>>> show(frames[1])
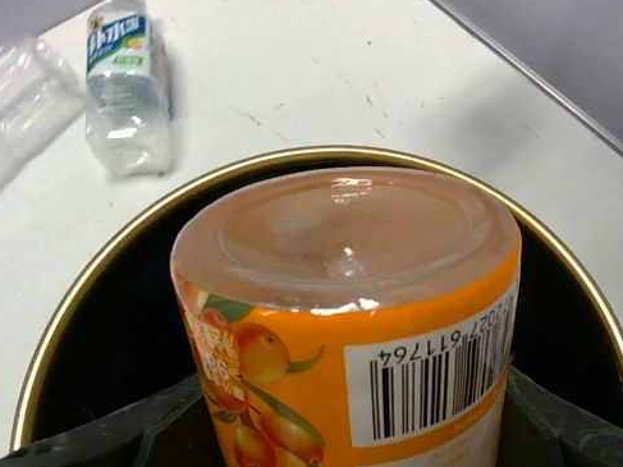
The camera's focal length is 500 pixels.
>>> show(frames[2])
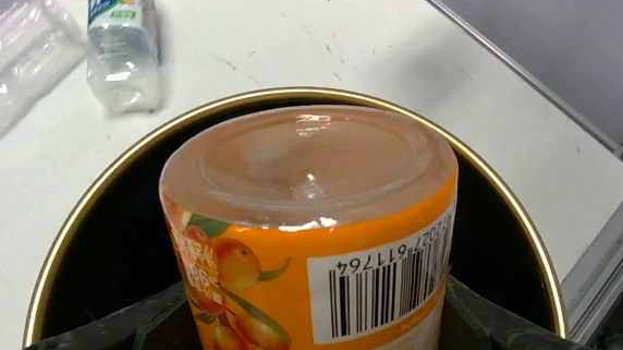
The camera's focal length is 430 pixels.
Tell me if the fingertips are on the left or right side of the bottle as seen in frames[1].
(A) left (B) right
B
